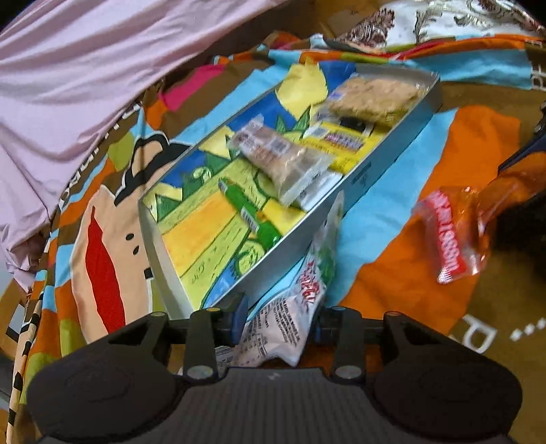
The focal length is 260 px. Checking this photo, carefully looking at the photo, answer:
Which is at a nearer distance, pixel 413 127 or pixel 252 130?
pixel 413 127

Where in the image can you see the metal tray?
[382, 167]

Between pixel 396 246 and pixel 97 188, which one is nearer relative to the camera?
pixel 396 246

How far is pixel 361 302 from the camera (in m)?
0.141

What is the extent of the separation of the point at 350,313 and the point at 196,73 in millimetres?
550

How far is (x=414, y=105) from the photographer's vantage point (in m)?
0.181

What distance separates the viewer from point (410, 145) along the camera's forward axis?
0.198 m

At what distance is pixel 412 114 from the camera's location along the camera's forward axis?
0.603ft

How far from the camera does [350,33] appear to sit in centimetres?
37.6

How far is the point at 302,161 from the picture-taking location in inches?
8.02

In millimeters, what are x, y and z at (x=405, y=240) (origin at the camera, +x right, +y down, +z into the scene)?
(88, 3, 153)

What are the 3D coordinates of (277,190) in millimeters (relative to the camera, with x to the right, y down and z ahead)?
(2, -38, 207)

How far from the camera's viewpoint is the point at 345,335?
0.080 metres

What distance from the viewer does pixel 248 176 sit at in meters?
0.294

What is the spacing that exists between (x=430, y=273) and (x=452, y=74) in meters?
0.259

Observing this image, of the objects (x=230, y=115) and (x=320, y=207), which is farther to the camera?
(x=230, y=115)

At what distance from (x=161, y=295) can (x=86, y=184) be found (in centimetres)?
38.4

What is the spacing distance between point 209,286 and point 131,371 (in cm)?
17.2
